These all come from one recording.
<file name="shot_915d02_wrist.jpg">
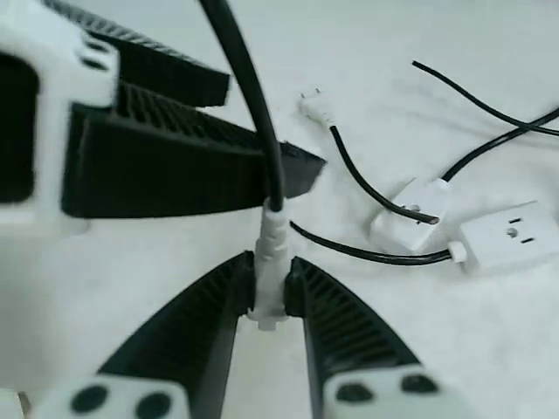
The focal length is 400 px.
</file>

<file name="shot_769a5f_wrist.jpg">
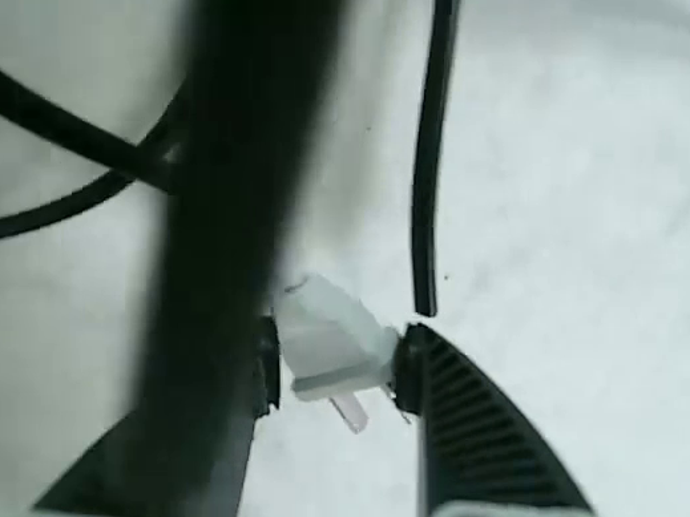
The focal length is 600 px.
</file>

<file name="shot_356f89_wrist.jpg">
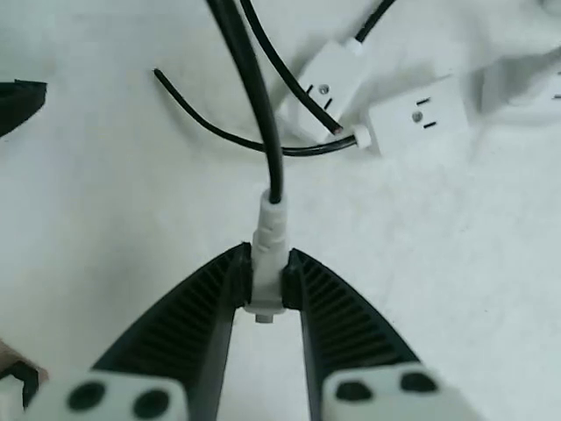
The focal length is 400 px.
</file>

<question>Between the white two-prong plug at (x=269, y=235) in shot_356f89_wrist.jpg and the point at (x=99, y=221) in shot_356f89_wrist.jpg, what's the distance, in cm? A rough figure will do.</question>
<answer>15</answer>
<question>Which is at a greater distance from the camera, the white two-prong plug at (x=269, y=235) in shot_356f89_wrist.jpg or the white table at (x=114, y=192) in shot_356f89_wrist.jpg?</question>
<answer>white table</answer>
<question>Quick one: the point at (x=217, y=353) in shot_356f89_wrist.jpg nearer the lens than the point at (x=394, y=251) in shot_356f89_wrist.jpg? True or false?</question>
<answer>true</answer>
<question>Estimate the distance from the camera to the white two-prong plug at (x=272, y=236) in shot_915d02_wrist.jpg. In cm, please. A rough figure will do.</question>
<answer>12</answer>
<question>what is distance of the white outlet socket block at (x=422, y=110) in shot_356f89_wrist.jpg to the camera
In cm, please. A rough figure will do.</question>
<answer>21</answer>
